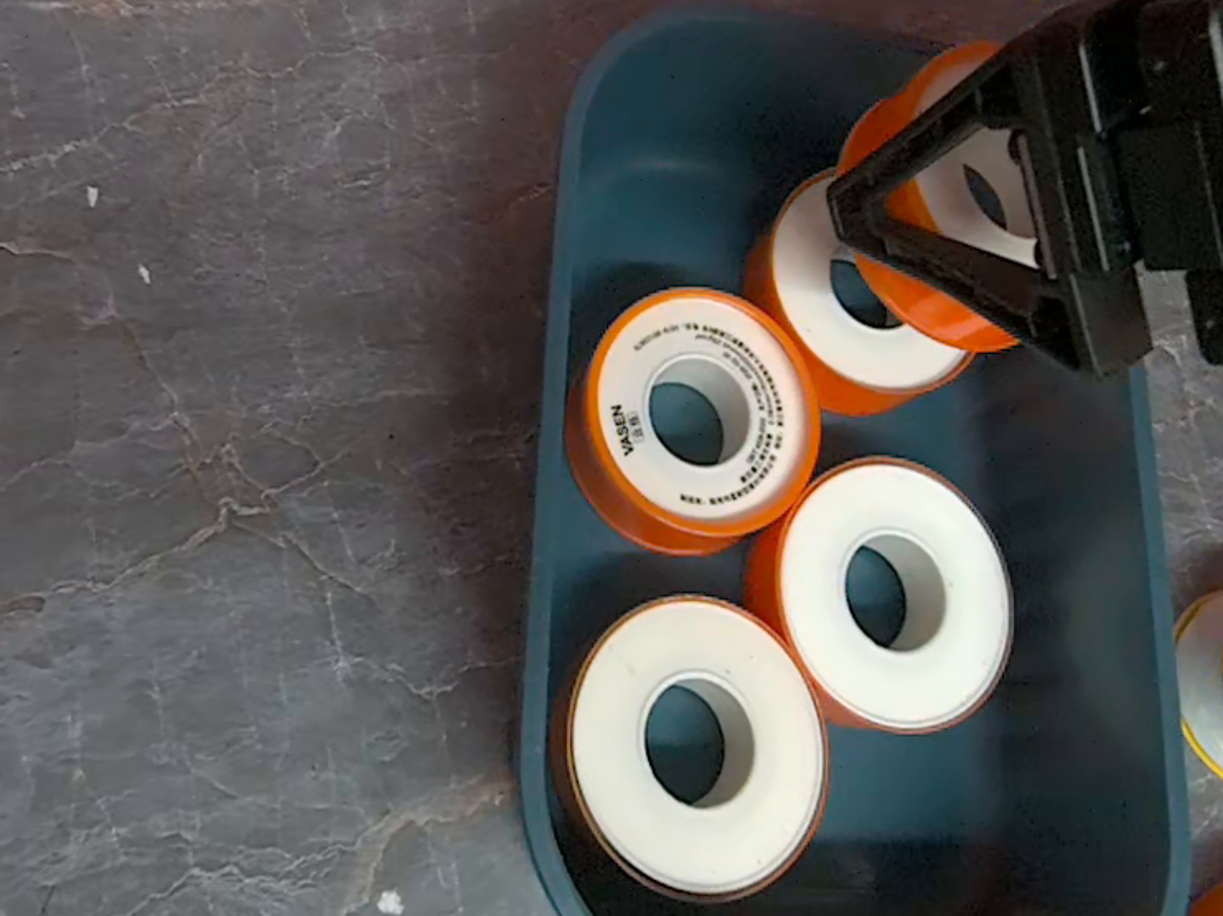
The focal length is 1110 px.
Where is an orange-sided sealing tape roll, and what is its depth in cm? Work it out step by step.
Location: (696, 341)
Endpoints: (601, 515), (784, 332)
Apparent span = √((784 − 601)² + (515 − 332)²) = 259 px
Actual span ≈ 7.6 cm
Distance from the camera = focal length × actual span ÷ apparent span = 1110 × 7.6 ÷ 259 = 32.6 cm
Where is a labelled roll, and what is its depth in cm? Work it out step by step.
Location: (717, 842)
Endpoints: (579, 808), (809, 693)
Apparent span = √((809 − 579)² + (808 − 693)²) = 257 px
Actual span ≈ 6.9 cm
Distance from the camera = focal length × actual span ÷ apparent span = 1110 × 6.9 ÷ 257 = 29.8 cm
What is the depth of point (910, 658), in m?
0.307
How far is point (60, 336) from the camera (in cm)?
33.0
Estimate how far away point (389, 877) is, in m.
0.299
